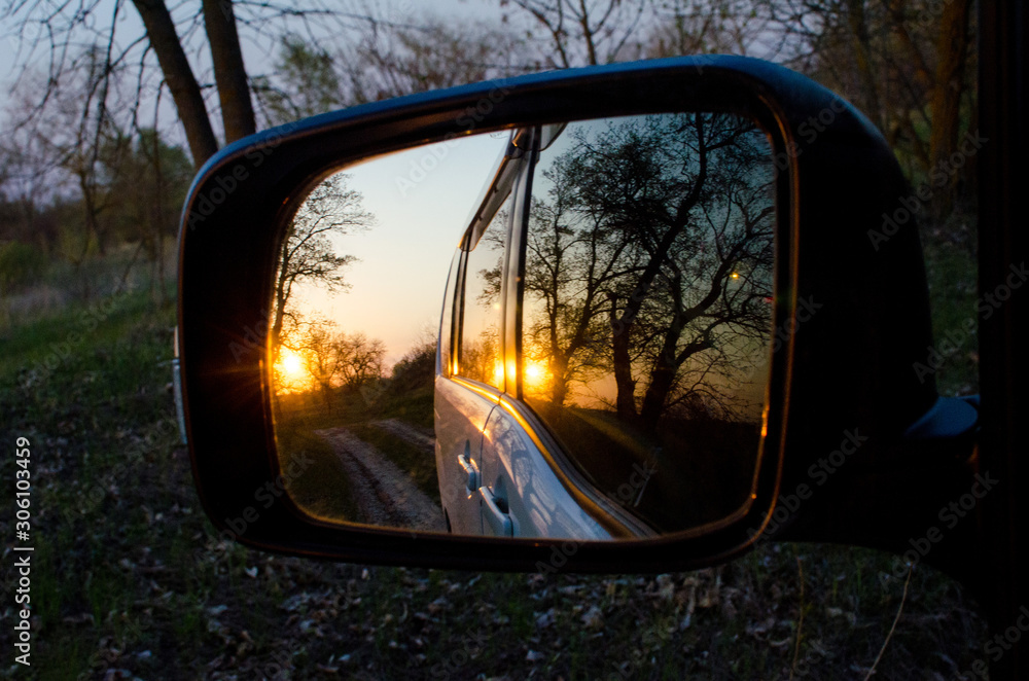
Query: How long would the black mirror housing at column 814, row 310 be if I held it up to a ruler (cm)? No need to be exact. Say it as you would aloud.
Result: twenty-five centimetres
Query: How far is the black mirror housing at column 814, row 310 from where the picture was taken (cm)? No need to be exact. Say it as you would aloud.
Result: thirty-three centimetres
